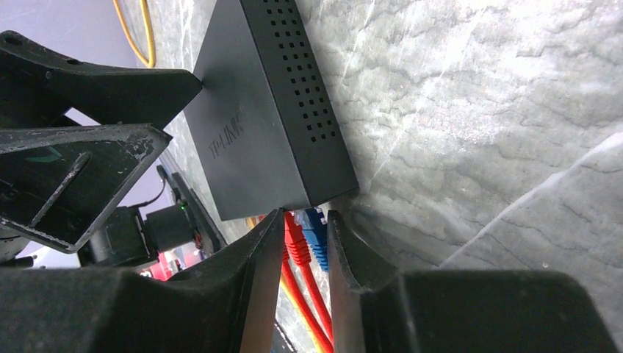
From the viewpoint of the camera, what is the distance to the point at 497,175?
0.085m

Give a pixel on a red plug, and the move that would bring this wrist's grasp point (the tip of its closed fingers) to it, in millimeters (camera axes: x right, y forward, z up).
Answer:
(294, 238), offset (-6, 22, -15)

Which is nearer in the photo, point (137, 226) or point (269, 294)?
point (269, 294)

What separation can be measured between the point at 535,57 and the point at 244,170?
139 millimetres

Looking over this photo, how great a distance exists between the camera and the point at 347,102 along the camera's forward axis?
4.99 inches

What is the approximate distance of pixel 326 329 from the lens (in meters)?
0.178

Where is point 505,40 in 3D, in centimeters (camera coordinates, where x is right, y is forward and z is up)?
(4.4, 7.4, 3.2)

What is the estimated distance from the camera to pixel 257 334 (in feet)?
0.281

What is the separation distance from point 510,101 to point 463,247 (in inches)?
1.86

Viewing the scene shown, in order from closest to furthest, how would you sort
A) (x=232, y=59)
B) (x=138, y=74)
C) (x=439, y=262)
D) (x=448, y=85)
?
1. (x=448, y=85)
2. (x=439, y=262)
3. (x=232, y=59)
4. (x=138, y=74)

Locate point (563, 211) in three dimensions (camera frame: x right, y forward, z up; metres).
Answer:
(0.058, 0.074, -0.008)

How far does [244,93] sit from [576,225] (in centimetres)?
12.7

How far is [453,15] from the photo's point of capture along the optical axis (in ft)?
0.269

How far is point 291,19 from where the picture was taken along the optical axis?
0.133 m

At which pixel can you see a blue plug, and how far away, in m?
(317, 235), 0.146 m

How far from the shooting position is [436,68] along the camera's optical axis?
0.297 ft

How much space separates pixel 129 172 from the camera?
15.5 cm

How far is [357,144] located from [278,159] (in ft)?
0.112

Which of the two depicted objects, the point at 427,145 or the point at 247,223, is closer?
the point at 427,145
